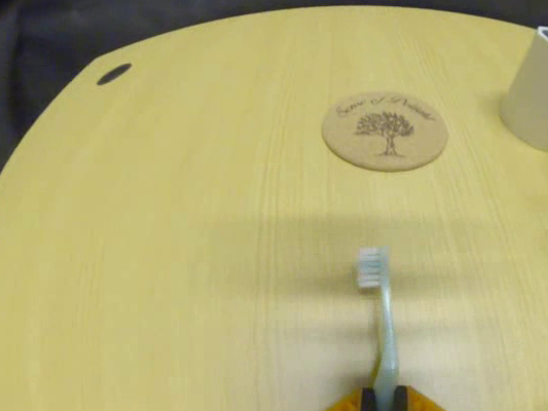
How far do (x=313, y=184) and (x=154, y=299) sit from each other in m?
0.126

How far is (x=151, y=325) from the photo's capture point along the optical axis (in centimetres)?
17.5

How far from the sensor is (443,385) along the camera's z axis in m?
0.120

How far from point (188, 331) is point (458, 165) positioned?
0.677ft

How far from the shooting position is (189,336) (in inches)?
6.53

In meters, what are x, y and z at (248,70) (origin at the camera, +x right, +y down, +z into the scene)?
(-0.037, -0.157, 0.316)

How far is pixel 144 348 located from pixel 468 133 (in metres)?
0.277

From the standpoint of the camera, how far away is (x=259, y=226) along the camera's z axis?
0.646 ft

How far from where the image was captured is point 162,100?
318 millimetres

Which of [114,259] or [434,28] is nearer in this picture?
[114,259]

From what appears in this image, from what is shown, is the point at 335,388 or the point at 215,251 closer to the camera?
the point at 335,388

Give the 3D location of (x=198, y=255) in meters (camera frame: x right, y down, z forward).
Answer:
(-0.046, 0.032, 0.194)

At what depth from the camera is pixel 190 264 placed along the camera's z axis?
192 mm

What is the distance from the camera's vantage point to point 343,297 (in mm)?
160

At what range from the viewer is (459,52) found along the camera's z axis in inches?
11.58

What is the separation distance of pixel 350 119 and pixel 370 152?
0.138 ft

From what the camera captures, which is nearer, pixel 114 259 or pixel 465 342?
pixel 465 342

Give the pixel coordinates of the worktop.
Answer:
(138, 295)

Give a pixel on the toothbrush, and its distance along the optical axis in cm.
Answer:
(388,359), 12.5 cm
